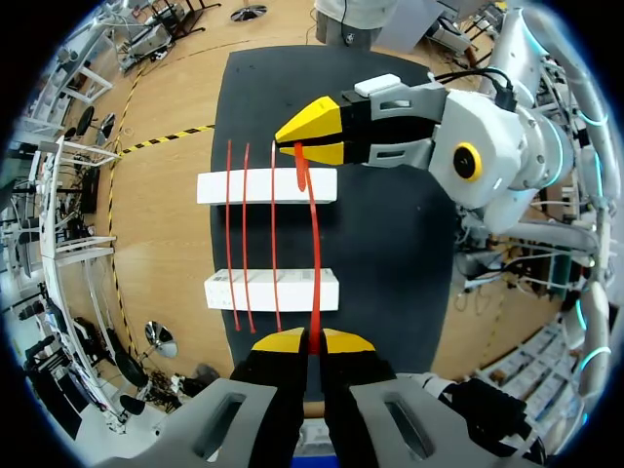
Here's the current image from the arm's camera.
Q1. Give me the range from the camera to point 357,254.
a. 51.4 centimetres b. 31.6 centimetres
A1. a

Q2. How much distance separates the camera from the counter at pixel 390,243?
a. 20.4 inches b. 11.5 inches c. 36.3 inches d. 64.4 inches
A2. a

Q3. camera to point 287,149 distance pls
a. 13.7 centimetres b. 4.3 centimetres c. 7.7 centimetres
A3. a

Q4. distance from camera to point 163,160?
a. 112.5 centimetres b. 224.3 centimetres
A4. a

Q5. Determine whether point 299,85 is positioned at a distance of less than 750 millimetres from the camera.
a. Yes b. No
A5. a

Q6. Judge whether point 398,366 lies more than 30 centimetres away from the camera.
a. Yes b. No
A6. a

